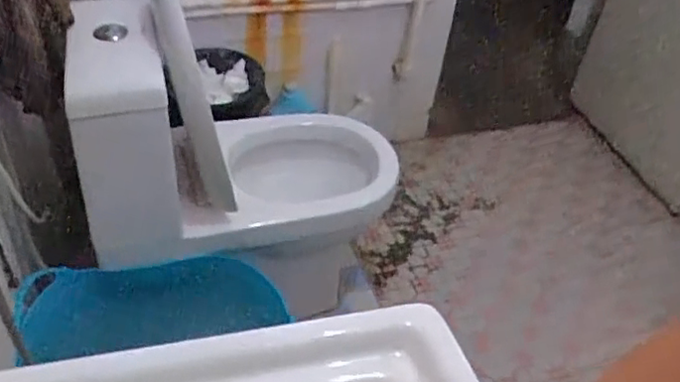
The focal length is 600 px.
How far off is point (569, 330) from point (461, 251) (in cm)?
32.6

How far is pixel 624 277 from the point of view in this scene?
69.30 inches

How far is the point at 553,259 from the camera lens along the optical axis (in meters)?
1.800

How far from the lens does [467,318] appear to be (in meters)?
1.639

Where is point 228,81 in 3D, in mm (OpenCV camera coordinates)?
(-292, -287, 1548)

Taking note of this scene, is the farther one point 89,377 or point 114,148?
point 114,148

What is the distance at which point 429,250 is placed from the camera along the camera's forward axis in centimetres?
173.5

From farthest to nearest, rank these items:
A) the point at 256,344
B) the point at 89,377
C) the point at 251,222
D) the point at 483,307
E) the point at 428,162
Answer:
the point at 428,162, the point at 483,307, the point at 251,222, the point at 256,344, the point at 89,377

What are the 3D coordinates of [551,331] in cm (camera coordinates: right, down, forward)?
(52.2, 35.2, 162.7)

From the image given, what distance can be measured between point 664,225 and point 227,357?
5.867ft

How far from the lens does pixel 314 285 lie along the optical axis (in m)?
1.607

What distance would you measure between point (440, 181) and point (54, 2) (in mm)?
1393

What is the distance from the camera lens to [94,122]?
0.934 m

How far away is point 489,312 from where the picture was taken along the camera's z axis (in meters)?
1.660

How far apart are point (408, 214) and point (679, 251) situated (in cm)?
72.6

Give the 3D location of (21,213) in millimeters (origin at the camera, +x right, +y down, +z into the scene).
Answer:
(-551, 41, 984)

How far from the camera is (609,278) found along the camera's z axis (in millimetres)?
1751

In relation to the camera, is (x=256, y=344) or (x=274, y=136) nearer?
(x=256, y=344)

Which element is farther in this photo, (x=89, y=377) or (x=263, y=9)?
(x=263, y=9)

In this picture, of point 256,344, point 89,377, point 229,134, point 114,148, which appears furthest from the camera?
point 229,134

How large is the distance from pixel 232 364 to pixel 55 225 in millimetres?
692

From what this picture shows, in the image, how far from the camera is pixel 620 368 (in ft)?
1.315

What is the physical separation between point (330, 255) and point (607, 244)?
0.839 meters
